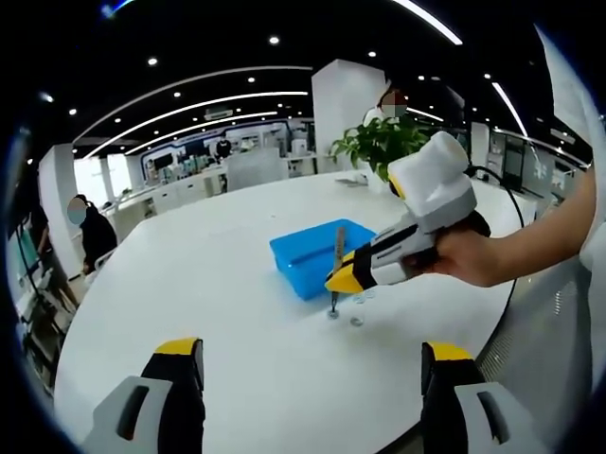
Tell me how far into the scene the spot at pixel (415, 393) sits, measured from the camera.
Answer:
0.145 m
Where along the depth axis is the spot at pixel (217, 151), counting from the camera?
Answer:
4.193 m
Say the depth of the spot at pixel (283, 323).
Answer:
0.252 m
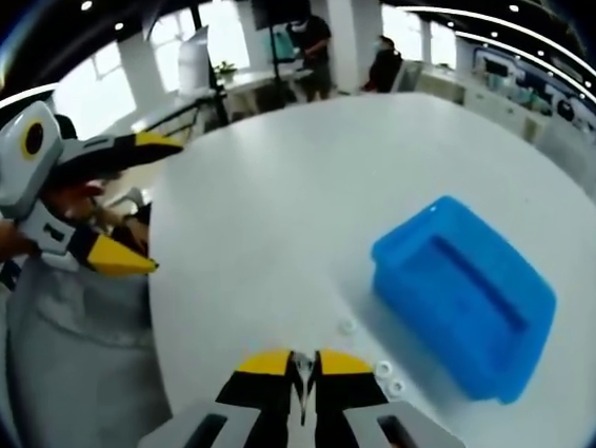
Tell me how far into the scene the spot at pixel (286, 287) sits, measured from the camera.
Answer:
0.210 m
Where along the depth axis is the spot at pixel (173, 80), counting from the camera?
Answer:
3.051 m
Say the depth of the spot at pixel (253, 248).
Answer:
0.252 m
